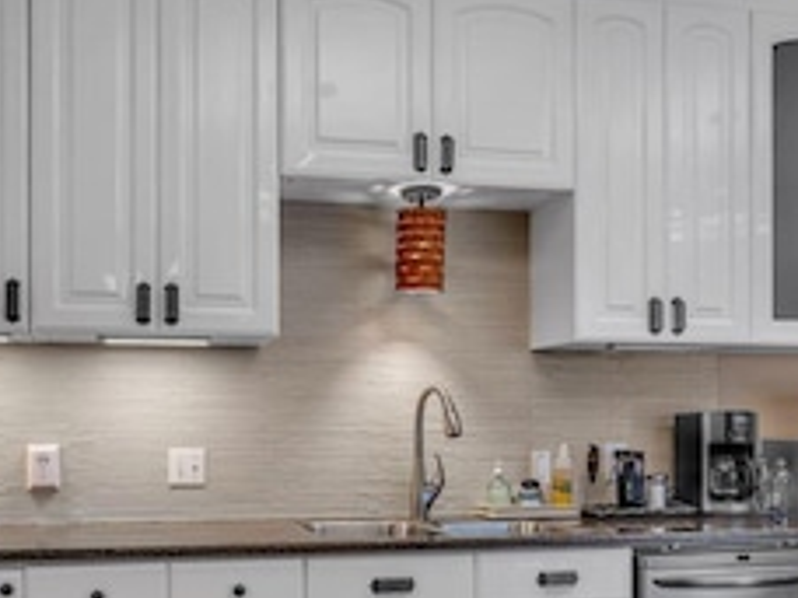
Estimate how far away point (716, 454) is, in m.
3.545
